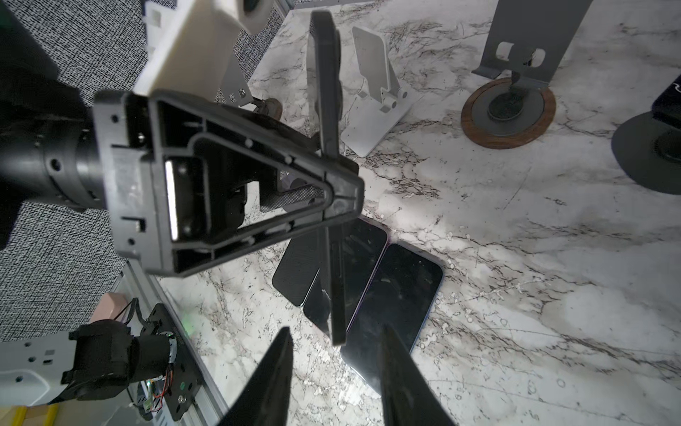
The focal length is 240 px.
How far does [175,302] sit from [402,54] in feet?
1.992

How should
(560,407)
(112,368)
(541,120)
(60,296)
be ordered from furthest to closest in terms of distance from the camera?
(60,296) → (112,368) → (541,120) → (560,407)

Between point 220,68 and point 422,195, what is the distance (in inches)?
10.29

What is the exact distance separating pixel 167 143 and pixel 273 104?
478mm

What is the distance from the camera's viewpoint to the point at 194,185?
0.092m

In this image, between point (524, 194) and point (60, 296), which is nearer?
point (524, 194)

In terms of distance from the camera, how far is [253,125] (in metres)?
0.092

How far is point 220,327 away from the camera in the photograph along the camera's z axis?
401 millimetres

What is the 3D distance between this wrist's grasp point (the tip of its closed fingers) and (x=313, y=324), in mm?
253

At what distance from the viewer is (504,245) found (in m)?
0.252

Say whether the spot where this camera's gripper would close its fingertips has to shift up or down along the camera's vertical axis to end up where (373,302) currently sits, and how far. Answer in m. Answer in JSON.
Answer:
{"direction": "down", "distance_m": 0.061}

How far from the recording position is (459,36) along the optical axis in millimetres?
362

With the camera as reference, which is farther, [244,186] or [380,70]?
[380,70]

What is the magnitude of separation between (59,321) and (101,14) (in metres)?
0.641

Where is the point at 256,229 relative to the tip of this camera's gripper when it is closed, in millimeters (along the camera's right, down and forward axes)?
(-29, -41, 1)

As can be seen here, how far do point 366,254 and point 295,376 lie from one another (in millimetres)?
177

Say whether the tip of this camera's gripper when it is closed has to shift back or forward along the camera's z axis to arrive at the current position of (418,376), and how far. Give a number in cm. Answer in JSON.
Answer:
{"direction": "back", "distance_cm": 2.7}

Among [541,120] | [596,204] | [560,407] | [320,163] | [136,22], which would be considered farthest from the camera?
[136,22]

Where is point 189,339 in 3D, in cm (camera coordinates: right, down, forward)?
(-25.0, 22.5, 42.3)

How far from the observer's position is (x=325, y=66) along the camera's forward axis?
9.1 centimetres

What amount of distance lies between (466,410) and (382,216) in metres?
0.205

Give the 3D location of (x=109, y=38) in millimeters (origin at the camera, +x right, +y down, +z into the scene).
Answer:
(-439, -307, 471)

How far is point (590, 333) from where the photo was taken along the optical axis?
0.204 metres

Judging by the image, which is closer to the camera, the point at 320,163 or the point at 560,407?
the point at 320,163

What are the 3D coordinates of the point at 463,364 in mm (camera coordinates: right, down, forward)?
(132, 148, 235)

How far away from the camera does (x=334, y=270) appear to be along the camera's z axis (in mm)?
111

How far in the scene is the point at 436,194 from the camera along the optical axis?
303 millimetres
